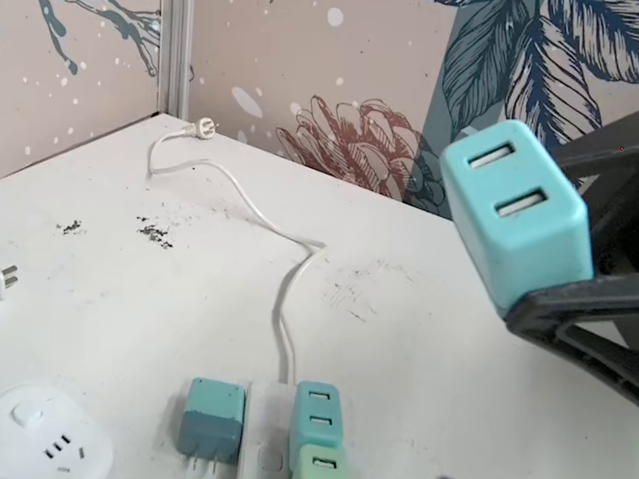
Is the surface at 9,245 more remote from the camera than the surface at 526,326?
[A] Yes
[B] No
[A]

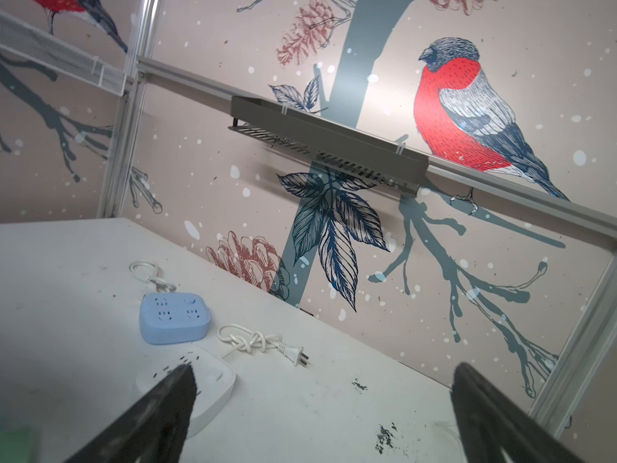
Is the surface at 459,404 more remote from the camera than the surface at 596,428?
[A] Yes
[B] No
[B]

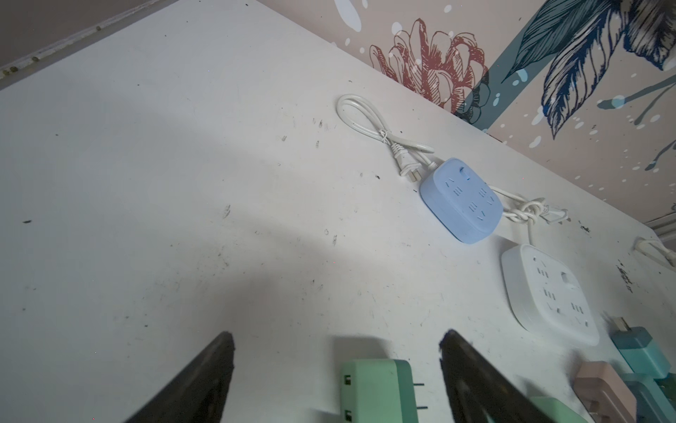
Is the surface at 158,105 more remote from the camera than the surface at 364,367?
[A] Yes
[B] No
[A]

